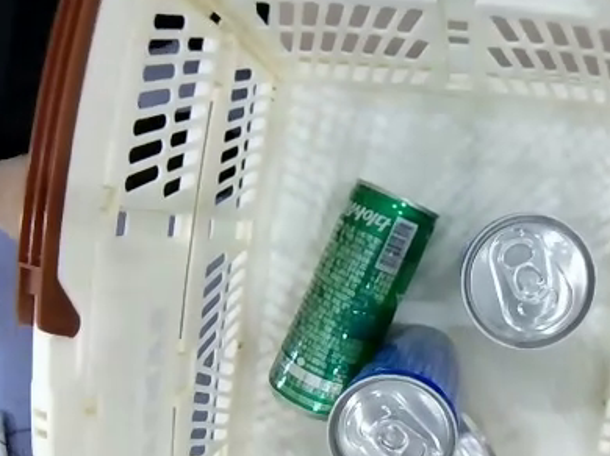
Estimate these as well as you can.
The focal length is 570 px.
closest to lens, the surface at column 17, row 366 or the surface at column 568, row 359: surface at column 568, row 359
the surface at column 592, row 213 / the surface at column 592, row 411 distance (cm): 10.1
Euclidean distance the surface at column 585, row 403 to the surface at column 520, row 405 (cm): 3.4
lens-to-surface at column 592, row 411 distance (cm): 25.0
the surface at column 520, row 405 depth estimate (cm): 25.9
